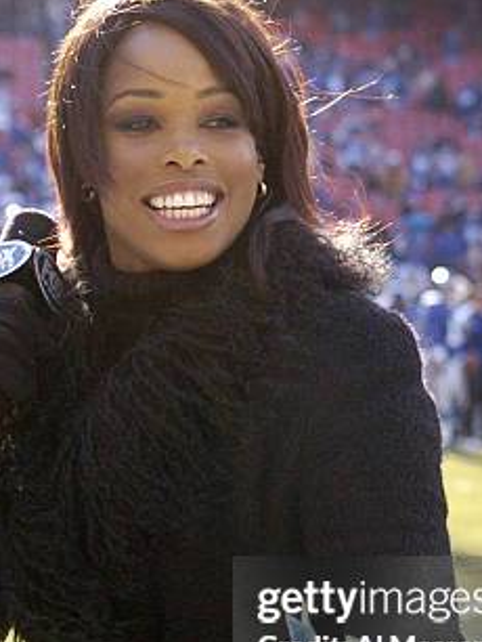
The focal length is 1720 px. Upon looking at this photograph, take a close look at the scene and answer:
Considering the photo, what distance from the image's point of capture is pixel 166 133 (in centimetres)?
165

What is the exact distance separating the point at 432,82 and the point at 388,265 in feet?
83.5

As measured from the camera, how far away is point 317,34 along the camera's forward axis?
27720 millimetres

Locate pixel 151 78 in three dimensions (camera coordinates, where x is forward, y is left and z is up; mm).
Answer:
(1643, 84, 229)

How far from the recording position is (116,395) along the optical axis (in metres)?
1.60

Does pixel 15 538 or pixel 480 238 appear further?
pixel 480 238

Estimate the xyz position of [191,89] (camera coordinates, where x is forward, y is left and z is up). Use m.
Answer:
(1.64, 0.05, 0.22)

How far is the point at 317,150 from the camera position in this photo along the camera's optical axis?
6.11ft

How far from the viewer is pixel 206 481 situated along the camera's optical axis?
5.08 ft

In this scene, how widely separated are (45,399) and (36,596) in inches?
7.6

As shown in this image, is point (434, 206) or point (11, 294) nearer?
point (11, 294)

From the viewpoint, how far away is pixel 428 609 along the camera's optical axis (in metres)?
1.41

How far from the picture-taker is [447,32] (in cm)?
2807

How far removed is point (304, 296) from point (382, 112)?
2481cm

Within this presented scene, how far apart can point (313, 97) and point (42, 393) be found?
57 cm

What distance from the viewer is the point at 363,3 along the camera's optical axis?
28233mm

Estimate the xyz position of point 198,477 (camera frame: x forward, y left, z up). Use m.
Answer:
(1.55, 0.04, -0.14)

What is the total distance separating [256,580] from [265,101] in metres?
0.47

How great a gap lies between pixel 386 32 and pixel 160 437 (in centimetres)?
2679

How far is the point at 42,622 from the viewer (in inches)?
61.7
